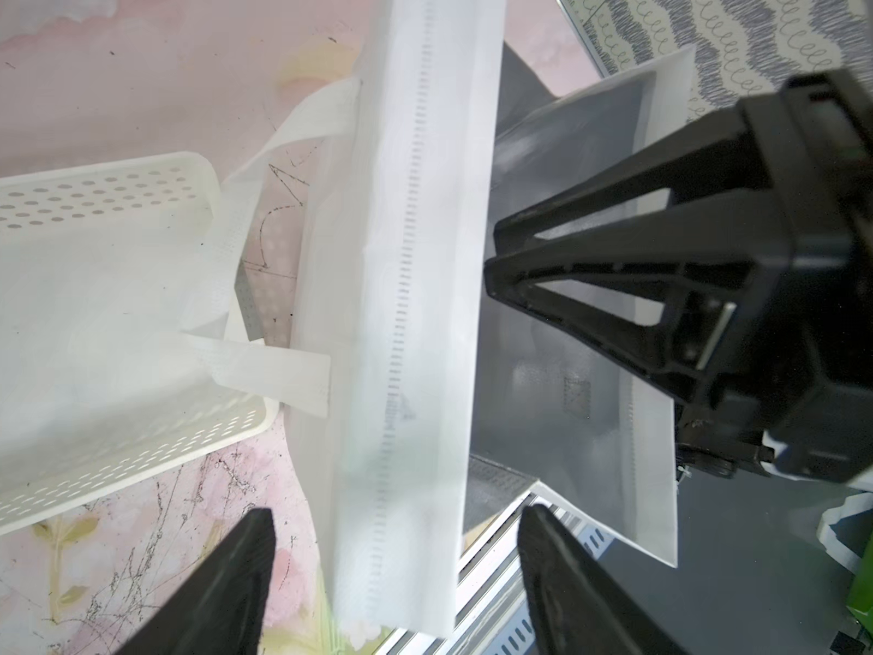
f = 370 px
Question: does the tool need to go right to center on the white perforated basket at <49, 394>
Answer: No.

Question: How far does the camera sit from the white perforated basket at <49, 394>? Measure in cm.
Answer: 31.5

